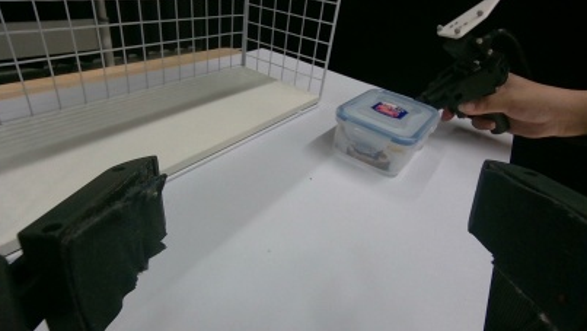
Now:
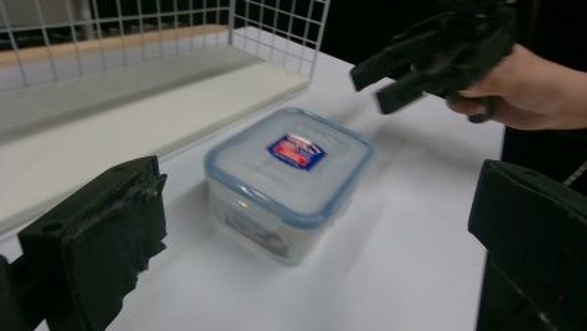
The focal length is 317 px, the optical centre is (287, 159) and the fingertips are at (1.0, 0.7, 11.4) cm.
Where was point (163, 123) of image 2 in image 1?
[182, 139]
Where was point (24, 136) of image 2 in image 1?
[59, 152]
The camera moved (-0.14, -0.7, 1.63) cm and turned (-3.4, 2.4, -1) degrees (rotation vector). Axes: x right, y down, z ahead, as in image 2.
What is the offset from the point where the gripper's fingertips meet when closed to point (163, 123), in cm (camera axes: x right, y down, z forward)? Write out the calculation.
Same point in image 1: (182, 139)
Lens distortion: small
Without the rotation = (182, 139) rotated by (3.4, -2.4, 1) degrees = (167, 118)
Shift in y = 118 - 123 = -5 px, too small to triangulate
Estimated depth: about 29.4 cm
Right of the camera = (x - centre x) * depth / focal length = (163 - 287) * 29.4 / 317 = -11.5 cm
Down from the camera = (y - centre y) * depth / focal length = (123 - 159) * 29.4 / 317 = -3.3 cm
From the fingertips = (right, down, depth) - fingertips = (-11.5, -3.3, 29.4) - (1.0, 0.7, 11.4) = (-12.5, -4.0, 18.0) cm
Is that point where the fingertips would close? no
